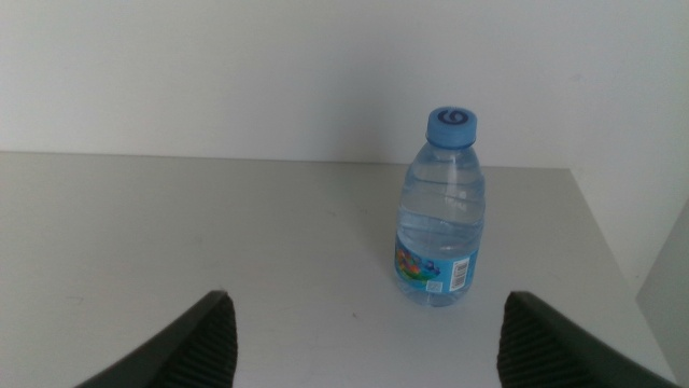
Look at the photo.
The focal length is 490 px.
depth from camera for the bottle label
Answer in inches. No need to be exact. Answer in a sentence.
Its depth is about 15 inches.
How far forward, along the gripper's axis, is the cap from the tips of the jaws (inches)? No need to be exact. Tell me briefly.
Roughly 9 inches ahead of the tips.
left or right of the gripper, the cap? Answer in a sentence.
It's right for the cap.
